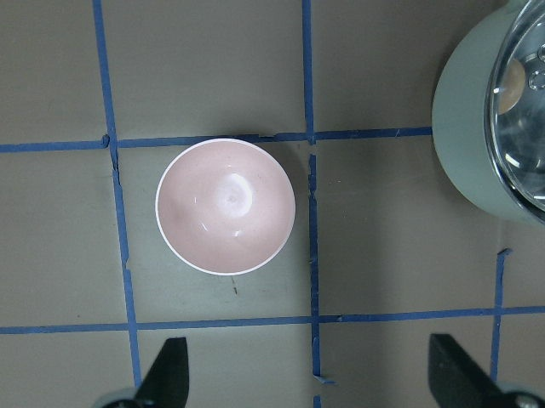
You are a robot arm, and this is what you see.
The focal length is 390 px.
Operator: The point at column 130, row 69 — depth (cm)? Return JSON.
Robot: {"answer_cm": 46.4}
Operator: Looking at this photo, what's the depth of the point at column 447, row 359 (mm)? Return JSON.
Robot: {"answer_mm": 130}
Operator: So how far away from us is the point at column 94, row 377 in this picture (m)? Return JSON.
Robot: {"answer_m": 0.534}
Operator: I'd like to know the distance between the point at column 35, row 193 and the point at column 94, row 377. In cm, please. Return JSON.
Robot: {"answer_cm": 25.9}
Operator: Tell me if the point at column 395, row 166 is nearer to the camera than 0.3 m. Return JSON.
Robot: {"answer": false}
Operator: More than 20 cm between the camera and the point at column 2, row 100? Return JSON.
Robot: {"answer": true}
